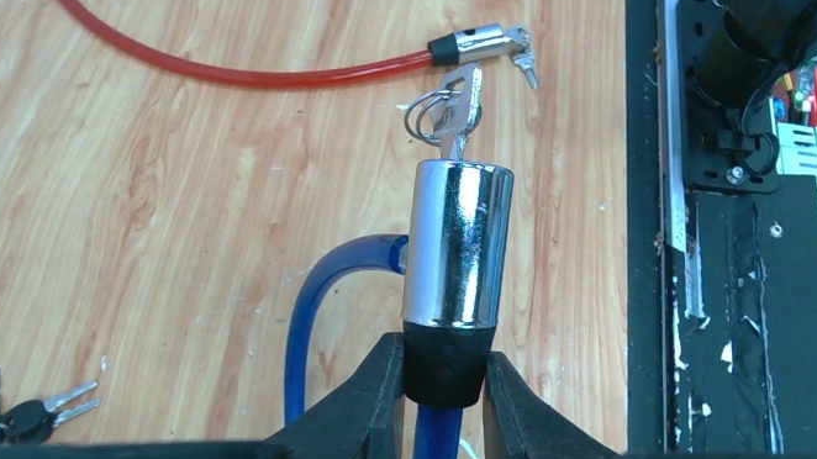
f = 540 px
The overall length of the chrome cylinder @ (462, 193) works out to 1.5 in.
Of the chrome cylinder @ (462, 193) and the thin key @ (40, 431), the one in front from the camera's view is the chrome cylinder.
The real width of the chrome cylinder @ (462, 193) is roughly 0.9 in.
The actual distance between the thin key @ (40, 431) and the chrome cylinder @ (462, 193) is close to 13.9 in.
